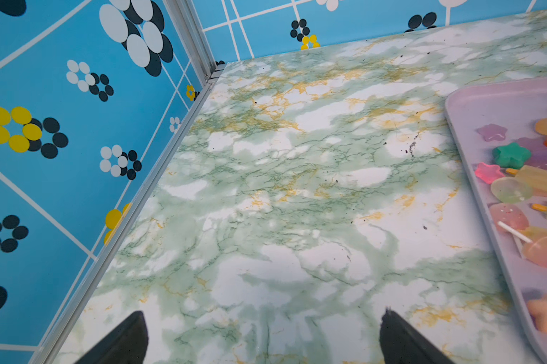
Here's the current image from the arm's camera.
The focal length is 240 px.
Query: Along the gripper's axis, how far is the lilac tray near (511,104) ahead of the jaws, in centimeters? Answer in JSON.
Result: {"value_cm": 20.6}
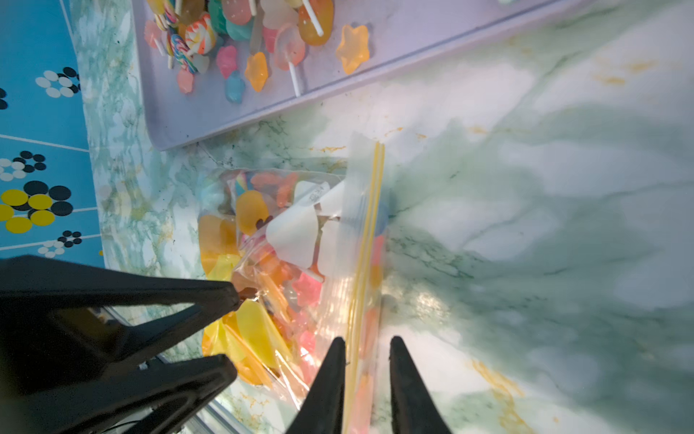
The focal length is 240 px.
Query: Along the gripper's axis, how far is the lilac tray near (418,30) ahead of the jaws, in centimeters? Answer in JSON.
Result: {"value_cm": 7.1}
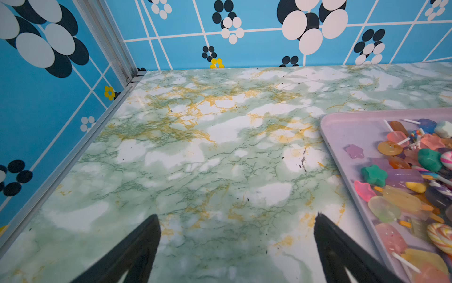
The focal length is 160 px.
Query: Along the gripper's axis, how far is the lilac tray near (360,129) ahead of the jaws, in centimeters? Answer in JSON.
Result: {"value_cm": 15.8}
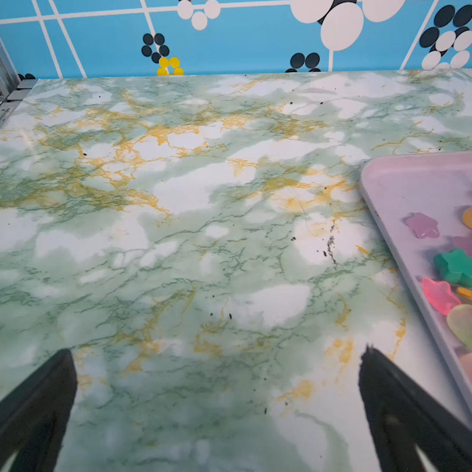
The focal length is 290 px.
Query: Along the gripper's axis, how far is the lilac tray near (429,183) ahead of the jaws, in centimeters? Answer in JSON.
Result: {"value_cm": 16.6}
